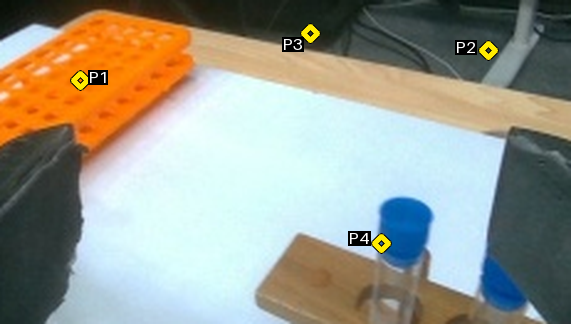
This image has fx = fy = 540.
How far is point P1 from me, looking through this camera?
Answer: 42.3 centimetres.
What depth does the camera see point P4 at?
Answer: 18.0 centimetres.
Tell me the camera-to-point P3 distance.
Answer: 173.1 centimetres.
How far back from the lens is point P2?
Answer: 173.1 centimetres.
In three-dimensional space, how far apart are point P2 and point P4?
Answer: 170.5 centimetres.
